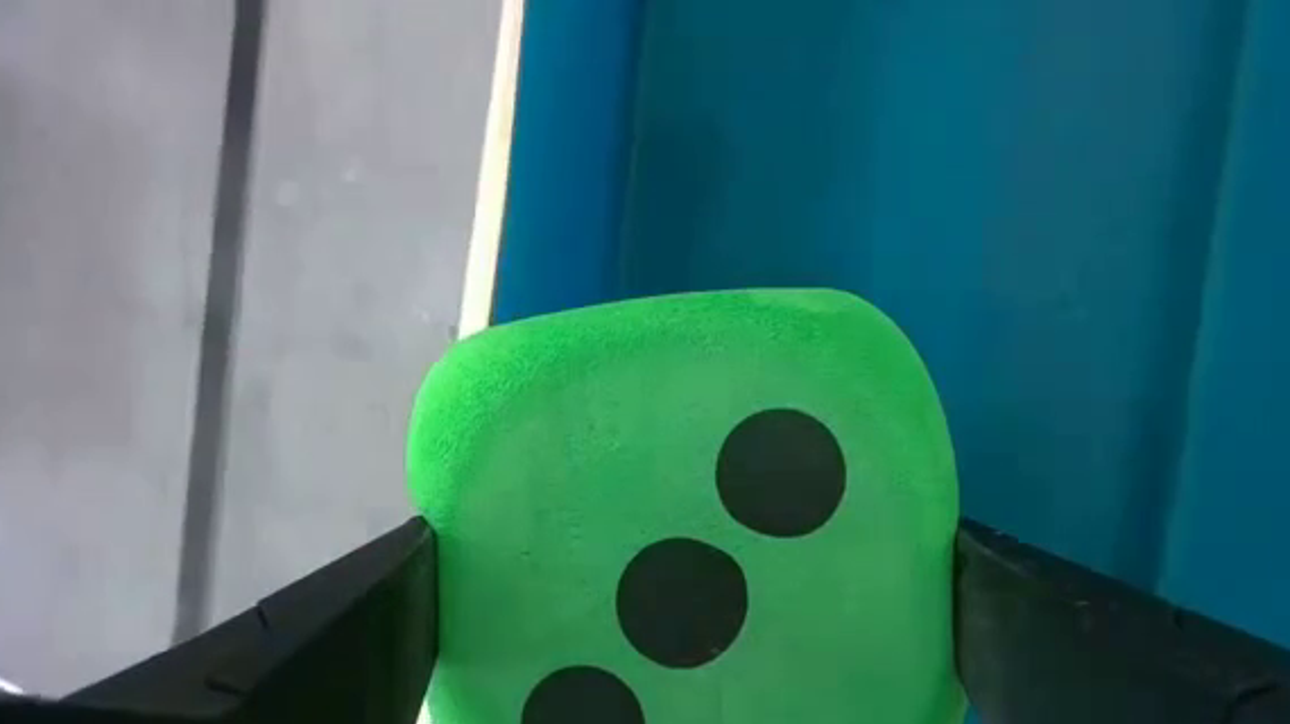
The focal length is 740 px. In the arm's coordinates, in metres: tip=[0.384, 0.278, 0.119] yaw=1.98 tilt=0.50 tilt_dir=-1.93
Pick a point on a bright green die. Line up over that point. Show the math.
Bright green die: pixel (684, 582)
Going straight down, the gripper lands at: (694, 541)
Error right in the picture ~ 0.002 m
Error up in the picture ~ -0.003 m
Picture right, in the arm's axes = (cos(yaw), sin(yaw)) = (cos(1.98), sin(1.98)) = (-0.398, 0.917)
Picture up, in the arm's axes = (-sin(yaw), cos(yaw)) = (-0.917, -0.398)
Move = error right * picture right + error up * picture up = 0.002 * (-0.398, 0.917) + (-0.003) * (-0.917, -0.398) = (0.002, 0.003) m
New position = tip + move = (0.384, 0.278) + (0.002, 0.003) = (0.386, 0.281) m
Length of the move = sqrt(0.002**2 + 0.003**2) = 0.004 m
Lined up before moving (within 0.02 m)? 0.004 < 0.02, so yes
